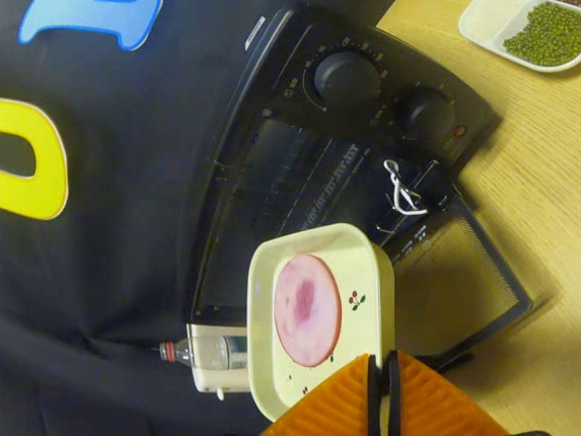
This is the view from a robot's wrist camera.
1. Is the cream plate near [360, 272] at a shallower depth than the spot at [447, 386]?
No.
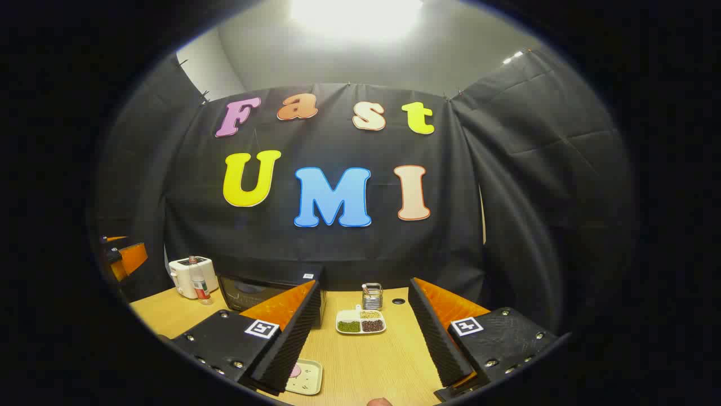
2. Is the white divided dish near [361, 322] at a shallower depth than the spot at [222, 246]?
Yes.
